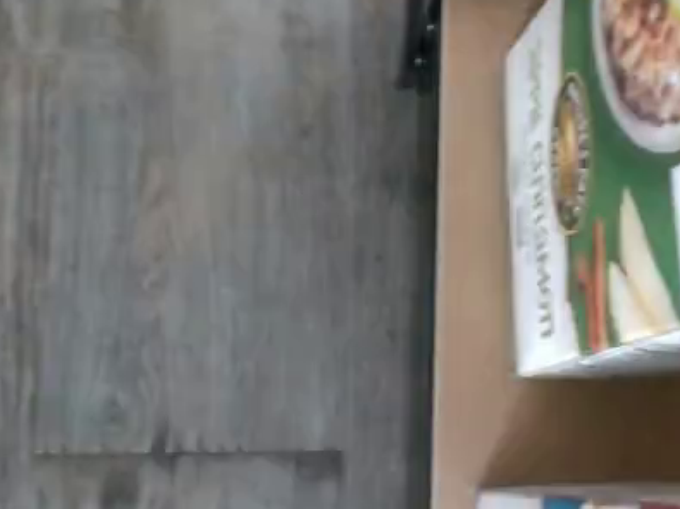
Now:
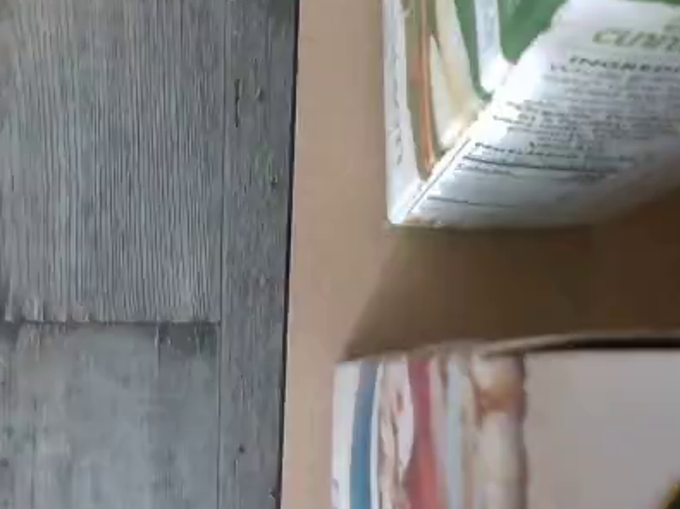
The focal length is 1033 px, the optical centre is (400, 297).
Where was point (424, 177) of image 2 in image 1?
[585, 354]
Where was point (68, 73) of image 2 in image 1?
[219, 242]
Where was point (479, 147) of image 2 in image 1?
[652, 344]
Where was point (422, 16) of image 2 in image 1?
[597, 243]
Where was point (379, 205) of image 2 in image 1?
[506, 359]
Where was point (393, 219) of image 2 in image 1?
[524, 373]
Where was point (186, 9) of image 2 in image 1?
[316, 190]
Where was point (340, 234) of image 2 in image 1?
[475, 385]
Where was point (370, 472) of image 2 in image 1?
out of view
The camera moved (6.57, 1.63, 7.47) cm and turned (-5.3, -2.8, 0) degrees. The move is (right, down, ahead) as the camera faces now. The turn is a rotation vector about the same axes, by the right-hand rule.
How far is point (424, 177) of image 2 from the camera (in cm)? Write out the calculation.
Same point in image 1: (585, 354)
Lens distortion: small
With the camera's turn undone = (585, 354) rotated by (5.3, 2.8, 0) degrees = (637, 258)
Disparity in x = 637 - 424 = 213 px
Pixels from centre = 637 - 400 = 237 px
Depth = (focal length * move right - pixels from centre * move ahead) / disparity = (1033 * 6.57 - 237 * 7.47) / 213 = (6786.81 - 1770.39) / 213 = 5016.42 / 213 = 23.6 cm
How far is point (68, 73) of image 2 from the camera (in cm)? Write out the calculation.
Same point in image 1: (219, 242)
Lens distortion: small
With the camera's turn undone = (219, 242) rotated by (5.3, 2.8, 0) degrees = (269, 146)
Disparity in x = 269 - 68 = 201 px
Pixels from centre = 269 - 400 = -131 px
Depth = (focal length * move right - pixels from centre * move ahead) / disparity = (1033 * 6.57 - (-131) * 7.47) / 201 = (6786.81 - (-978.57)) / 201 = 7765.38 / 201 = 38.6 cm
